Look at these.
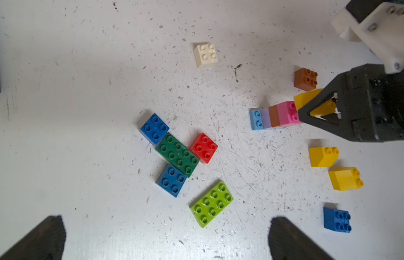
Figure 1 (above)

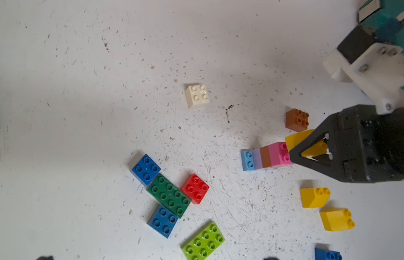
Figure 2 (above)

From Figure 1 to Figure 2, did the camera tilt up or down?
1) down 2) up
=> 2)
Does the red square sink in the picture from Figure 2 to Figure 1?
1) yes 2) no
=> 2)
